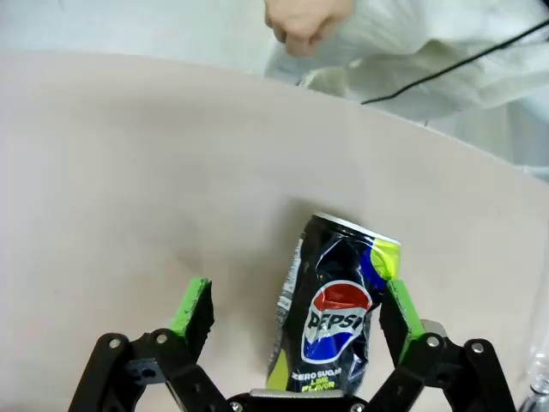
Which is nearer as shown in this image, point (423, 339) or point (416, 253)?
point (423, 339)

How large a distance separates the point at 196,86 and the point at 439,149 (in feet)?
0.542

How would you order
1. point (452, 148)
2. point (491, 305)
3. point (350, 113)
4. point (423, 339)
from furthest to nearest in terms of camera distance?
point (491, 305) > point (452, 148) > point (350, 113) > point (423, 339)

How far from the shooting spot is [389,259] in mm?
134

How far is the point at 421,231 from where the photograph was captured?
0.200 metres

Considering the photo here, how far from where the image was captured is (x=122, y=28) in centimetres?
81.4

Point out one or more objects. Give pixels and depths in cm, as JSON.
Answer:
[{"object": "black can", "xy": [339, 313], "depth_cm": 12.9}]

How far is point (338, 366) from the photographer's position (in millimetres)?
129

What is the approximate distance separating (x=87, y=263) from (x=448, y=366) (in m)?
0.174

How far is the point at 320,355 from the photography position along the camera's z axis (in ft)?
0.418

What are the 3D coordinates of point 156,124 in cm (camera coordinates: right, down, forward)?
(-6.1, -4.5, 15.0)

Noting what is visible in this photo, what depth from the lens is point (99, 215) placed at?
0.147 metres

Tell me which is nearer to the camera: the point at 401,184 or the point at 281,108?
the point at 281,108

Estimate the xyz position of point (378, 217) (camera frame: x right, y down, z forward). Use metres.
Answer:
(0.066, 0.004, 0.189)

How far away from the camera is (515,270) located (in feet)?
0.790

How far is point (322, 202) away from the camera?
0.583ft

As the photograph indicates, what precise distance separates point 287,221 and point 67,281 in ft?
0.432

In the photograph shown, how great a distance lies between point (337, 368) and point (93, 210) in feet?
0.478
